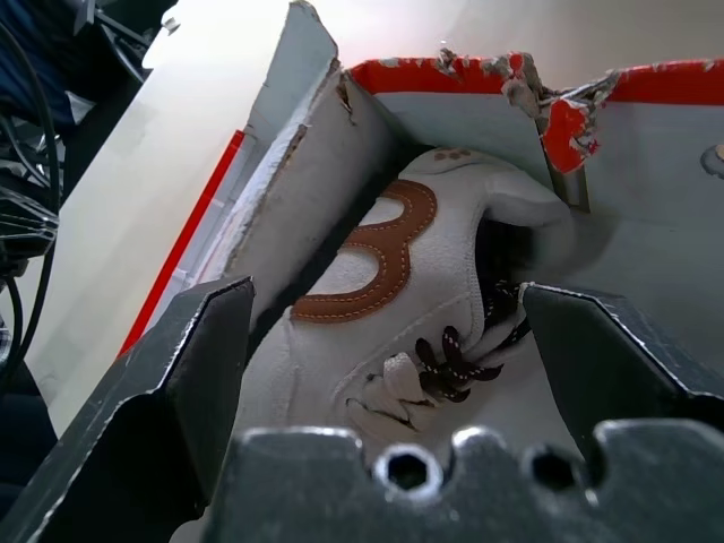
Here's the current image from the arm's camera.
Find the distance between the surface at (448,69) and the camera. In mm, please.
131mm
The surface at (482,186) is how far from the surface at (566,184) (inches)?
1.0in
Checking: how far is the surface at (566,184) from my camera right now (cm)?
13.8cm
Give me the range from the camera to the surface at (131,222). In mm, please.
375mm
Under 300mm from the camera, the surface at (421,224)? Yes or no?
yes
